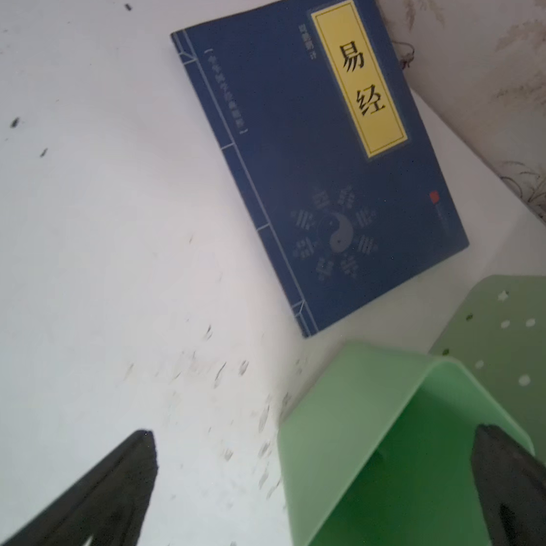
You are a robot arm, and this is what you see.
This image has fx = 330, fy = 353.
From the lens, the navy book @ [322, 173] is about 210 millimeters away.
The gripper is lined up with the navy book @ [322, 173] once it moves 2 millimeters right and 39 millimeters up.
